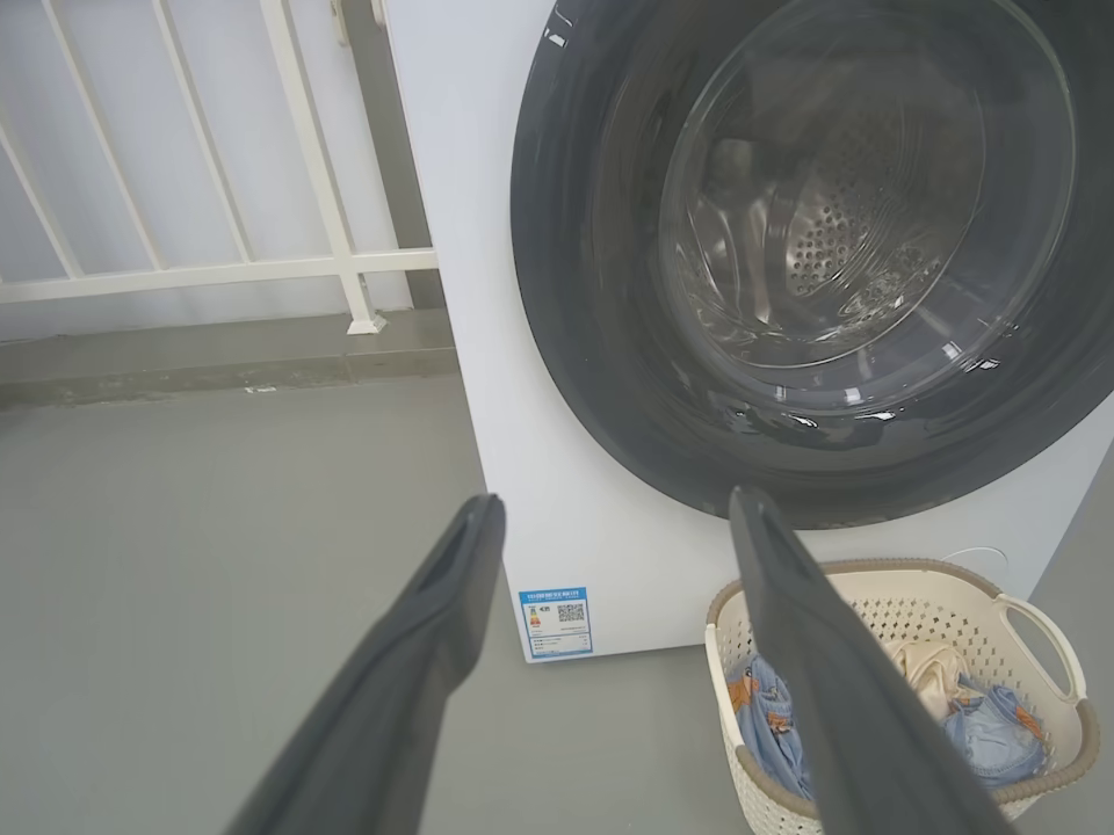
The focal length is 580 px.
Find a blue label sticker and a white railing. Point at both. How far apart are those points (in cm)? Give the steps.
Blue label sticker: pixel (554, 607), depth ≈ 53.8 cm
White railing: pixel (347, 262), depth ≈ 101.1 cm
Difference across the image ≈ 61.4 cm
Depth difference = 101.1 − 53.8 = 47.3 cm
Total distance = √(difference across the image² + depth difference²) = √(61.4² + 47.3²) = 77.5 cm
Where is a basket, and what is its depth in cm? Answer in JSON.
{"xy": [925, 601], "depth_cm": 55.4}
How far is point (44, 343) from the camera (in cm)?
109.8
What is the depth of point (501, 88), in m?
0.319
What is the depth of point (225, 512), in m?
0.811
